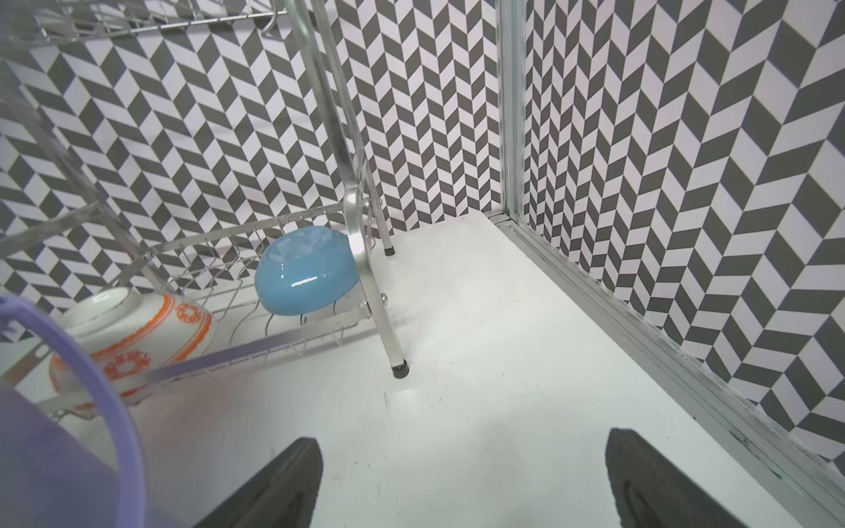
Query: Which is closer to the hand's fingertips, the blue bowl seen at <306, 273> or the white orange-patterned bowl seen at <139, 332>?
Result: the blue bowl
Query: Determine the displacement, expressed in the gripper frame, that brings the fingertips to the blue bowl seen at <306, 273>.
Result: 13.9 cm left / 3.8 cm down / 19.5 cm forward
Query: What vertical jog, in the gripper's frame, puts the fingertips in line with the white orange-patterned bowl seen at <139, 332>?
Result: 5.4 cm down
